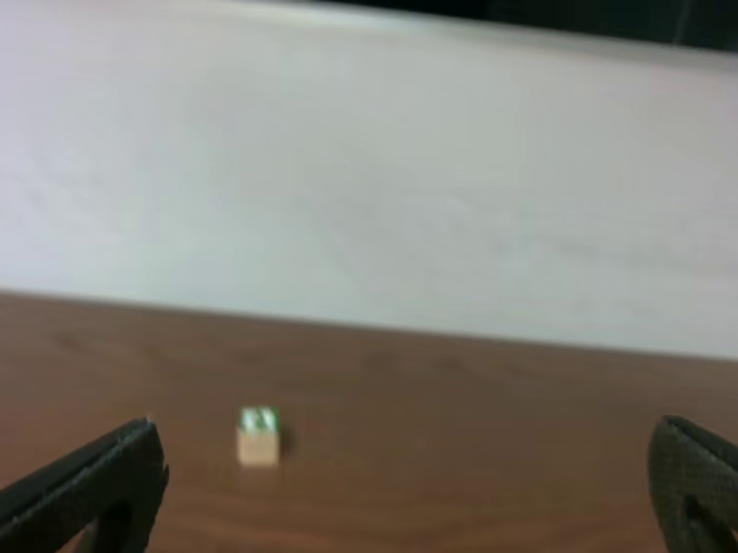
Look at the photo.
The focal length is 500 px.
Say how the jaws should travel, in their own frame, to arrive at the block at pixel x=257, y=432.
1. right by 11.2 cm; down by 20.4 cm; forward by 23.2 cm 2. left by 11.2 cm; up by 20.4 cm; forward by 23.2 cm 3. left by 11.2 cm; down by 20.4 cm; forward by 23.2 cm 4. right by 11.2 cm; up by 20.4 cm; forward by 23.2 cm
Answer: 3
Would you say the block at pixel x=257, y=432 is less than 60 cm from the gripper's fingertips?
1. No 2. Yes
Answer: 2
